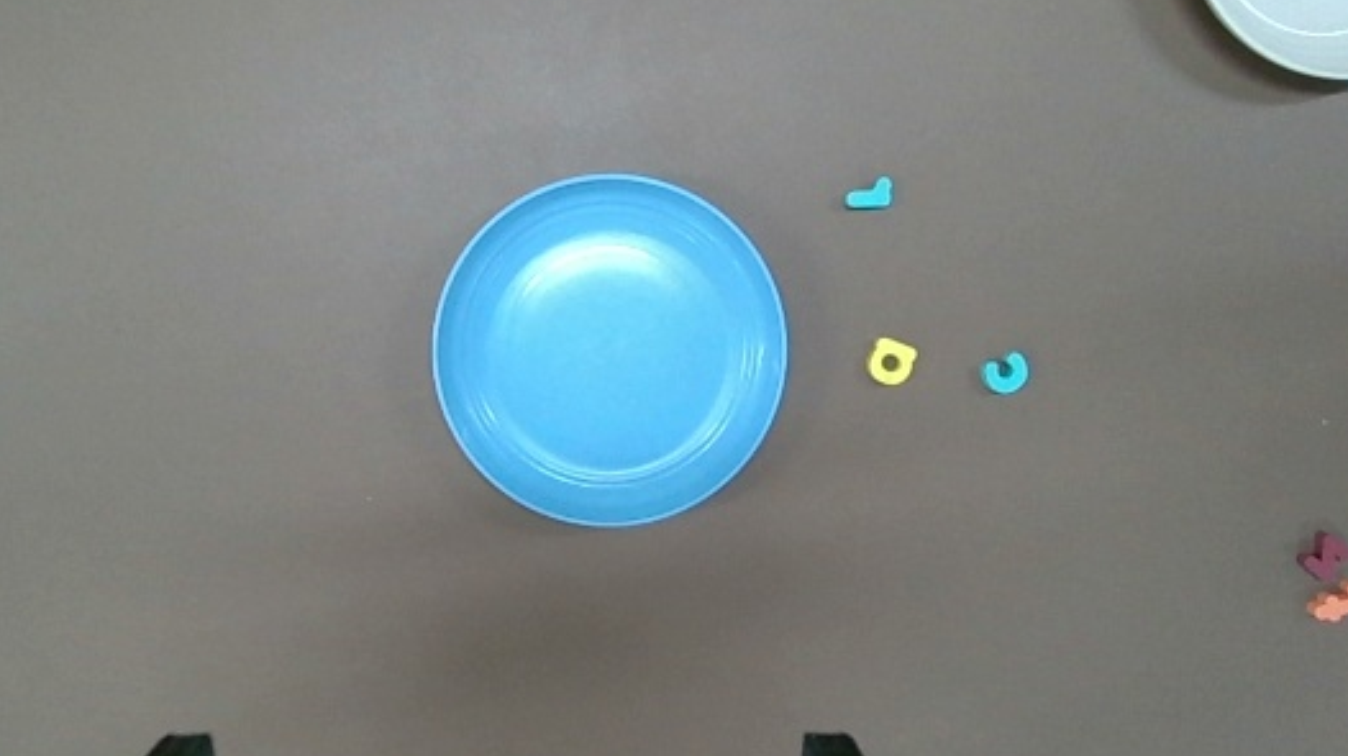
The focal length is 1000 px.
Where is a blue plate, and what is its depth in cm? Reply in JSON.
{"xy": [608, 354], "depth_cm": 57.2}
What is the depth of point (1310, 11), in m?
0.56
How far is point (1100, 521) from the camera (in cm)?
59.4
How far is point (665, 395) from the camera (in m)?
0.57
